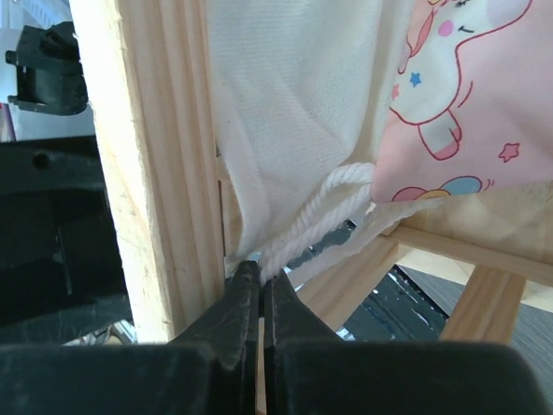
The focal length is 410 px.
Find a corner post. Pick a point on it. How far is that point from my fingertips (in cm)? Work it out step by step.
Where the fingertips would meet: pixel (263, 266), depth ≈ 14.9 cm
Corner post: pixel (152, 147), depth ≈ 9.7 cm
Forward = object depth - fingertip depth = 9.7 - 14.9 = -5.2 cm
Right of the fingertips ≈ -2.6 cm
Down from the fingertips ≈ -3.5 cm
Straight-line distance = sqrt(forward^2 + right^2 + down^2) = sqrt((-5.2)^2 + (-2.6)^2 + (-3.5)^2) = 6.8 cm
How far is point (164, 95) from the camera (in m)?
0.10
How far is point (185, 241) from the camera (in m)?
0.11
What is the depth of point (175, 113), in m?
0.10
